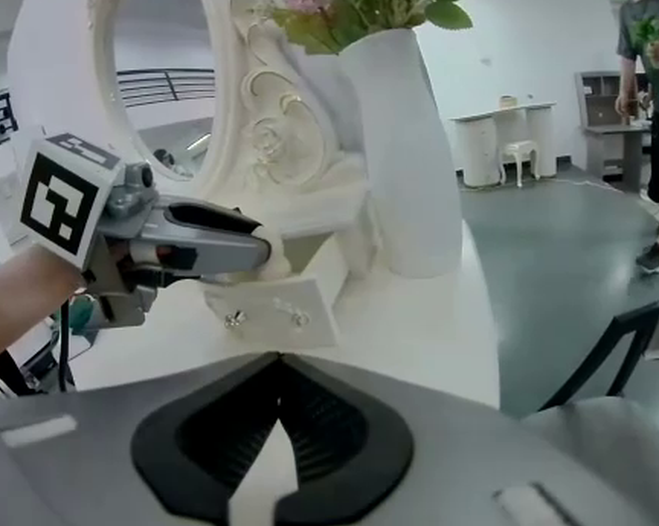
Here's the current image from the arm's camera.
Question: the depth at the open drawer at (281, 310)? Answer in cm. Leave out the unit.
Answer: 18.6

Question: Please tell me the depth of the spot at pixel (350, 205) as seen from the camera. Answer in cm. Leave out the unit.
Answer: 24.3

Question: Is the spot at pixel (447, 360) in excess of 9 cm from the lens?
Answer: Yes.

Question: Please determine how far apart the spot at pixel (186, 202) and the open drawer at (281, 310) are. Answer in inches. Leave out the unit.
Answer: 5.3

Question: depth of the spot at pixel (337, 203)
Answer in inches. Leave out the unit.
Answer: 10.3

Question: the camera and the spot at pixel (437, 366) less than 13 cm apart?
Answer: No.

